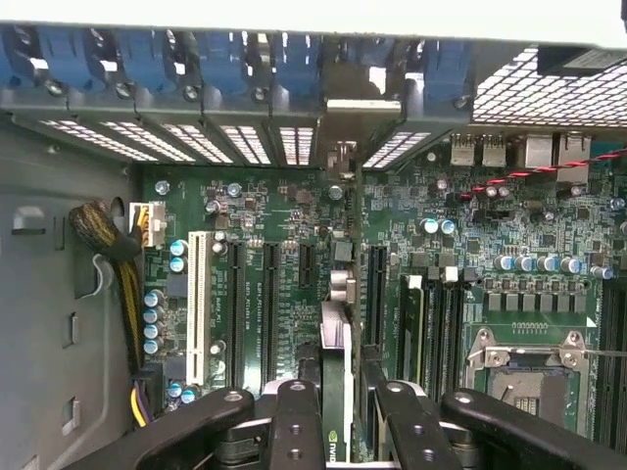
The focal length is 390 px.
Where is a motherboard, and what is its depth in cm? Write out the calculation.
Location: (482, 269)
Endpoints: (145, 265), (614, 295)
Size in pixels = sqrt((614 - 145)**2 + (295 - 265)**2) = 470 px
Actual size ~ 27.9 cm
Depth = focal length * actual size / size in pixels = 390 * 27.9 / 470 = 23.2 cm
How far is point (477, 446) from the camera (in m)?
0.093
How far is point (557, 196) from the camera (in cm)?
22.8
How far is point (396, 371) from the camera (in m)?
0.228
